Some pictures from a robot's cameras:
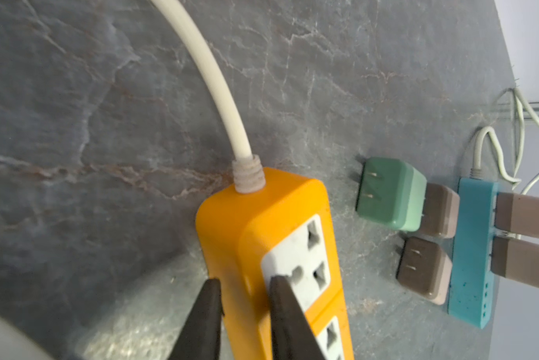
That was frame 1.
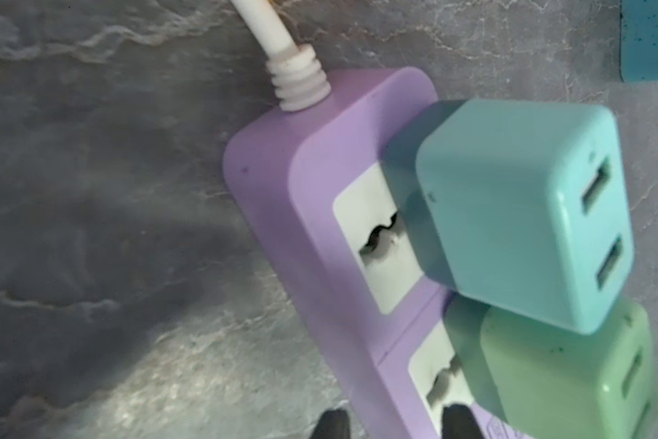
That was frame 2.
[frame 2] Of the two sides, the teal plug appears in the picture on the right.
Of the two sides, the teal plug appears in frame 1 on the right.
